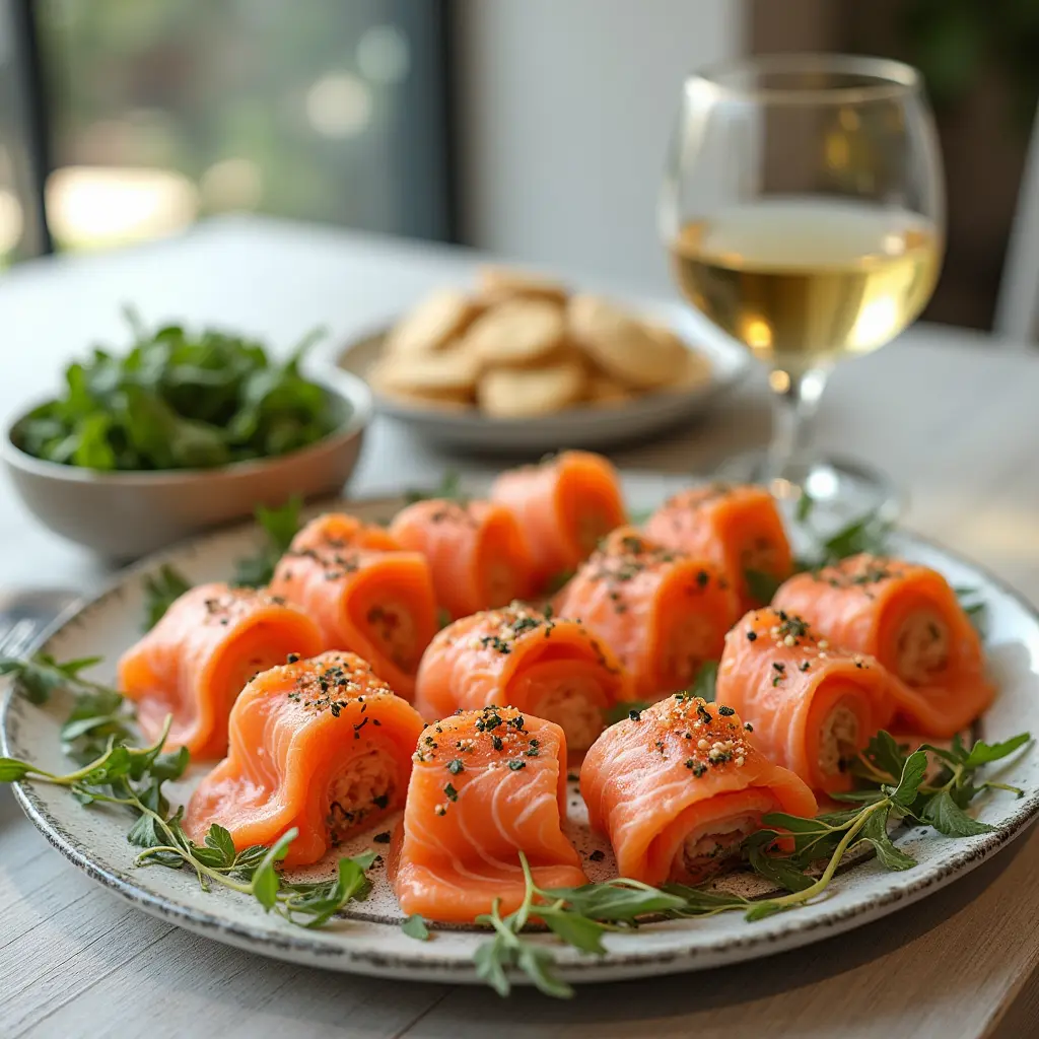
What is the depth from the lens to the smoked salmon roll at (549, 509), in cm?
74.2
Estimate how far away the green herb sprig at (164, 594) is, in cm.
71.3
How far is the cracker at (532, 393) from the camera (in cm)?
83.0
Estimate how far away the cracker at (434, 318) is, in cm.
87.7
